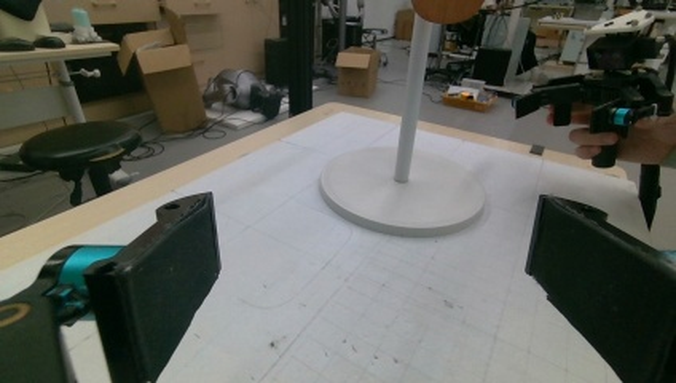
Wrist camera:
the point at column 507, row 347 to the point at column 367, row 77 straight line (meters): 2.9
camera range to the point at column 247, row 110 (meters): 2.5
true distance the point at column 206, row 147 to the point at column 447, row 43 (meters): 3.6
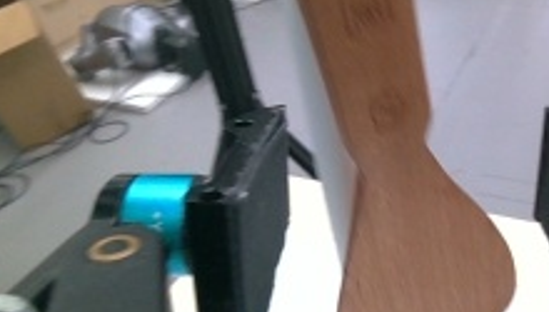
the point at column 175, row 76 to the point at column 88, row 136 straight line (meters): 0.4
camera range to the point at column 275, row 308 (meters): 0.5
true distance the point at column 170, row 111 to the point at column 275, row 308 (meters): 1.8
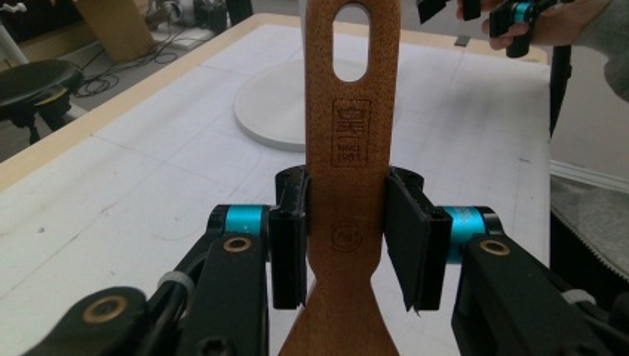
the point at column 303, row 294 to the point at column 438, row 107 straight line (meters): 0.4
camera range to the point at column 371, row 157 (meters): 0.1
